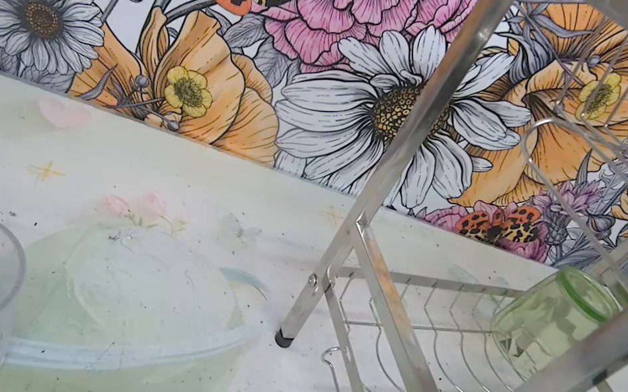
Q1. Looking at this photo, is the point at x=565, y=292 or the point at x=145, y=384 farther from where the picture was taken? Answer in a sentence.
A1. Of the point at x=565, y=292 and the point at x=145, y=384, the one sitting further away is the point at x=565, y=292.

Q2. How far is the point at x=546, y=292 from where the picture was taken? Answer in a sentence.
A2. Seen from the camera, the point at x=546, y=292 lies at a depth of 435 mm.

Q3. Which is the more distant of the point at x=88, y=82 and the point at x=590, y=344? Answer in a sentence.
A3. Of the point at x=88, y=82 and the point at x=590, y=344, the more remote from the camera is the point at x=88, y=82.

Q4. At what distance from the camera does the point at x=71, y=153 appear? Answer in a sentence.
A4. The point at x=71, y=153 sits 453 mm from the camera.

